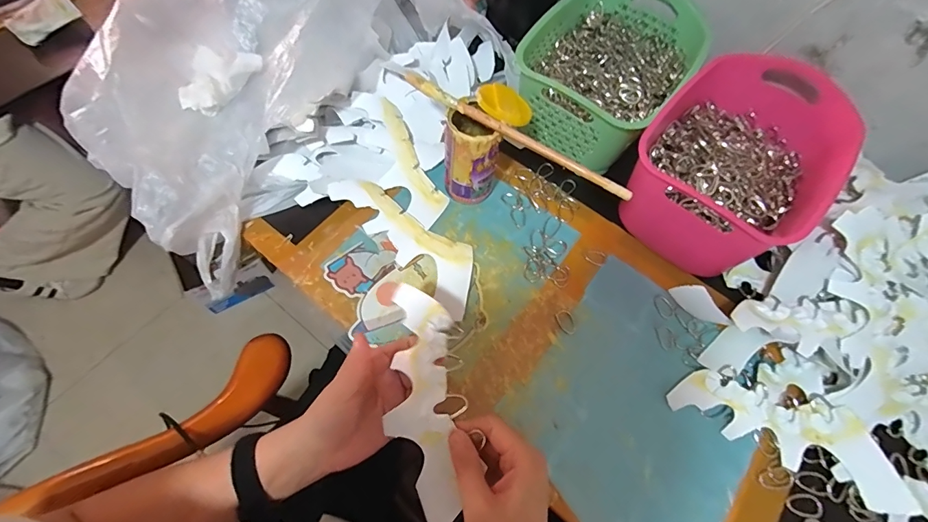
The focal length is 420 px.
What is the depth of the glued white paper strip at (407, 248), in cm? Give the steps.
Opposite edges: (329, 184), (464, 314)
Actual span ≈ 23.3 cm
Span in pixels = sqrt((464 - 329)^2 + (314 - 184)^2) = 187 px
Depth = focal length * actual span / span in pixels = 420 * 23.3 / 187 = 52.3 cm
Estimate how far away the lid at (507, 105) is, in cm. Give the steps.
Opposite edges: (476, 91), (531, 118)
Actual span ≈ 6.9 cm
Span in pixels = sqrt((531 - 476)^2 + (118 - 91)^2) = 61 px
Depth = focal length * actual span / span in pixels = 420 * 6.9 / 61 = 47.5 cm
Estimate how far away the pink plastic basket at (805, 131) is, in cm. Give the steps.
Opposite edges: (818, 68), (672, 263)
Actual span ≈ 30.9 cm
Span in pixels = sqrt((818 - 672)^2 + (263 - 68)^2) = 244 px
Depth = focal length * actual span / span in pixels = 420 * 30.9 / 244 = 53.2 cm
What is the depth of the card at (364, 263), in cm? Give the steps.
Opposite edges: (333, 287), (387, 237)
Actual span ≈ 8.9 cm
Span in pixels = sqrt((387 - 333)^2 + (287 - 237)^2) = 74 px
Depth = focal length * actual span / span in pixels = 420 * 8.9 / 74 = 50.5 cm
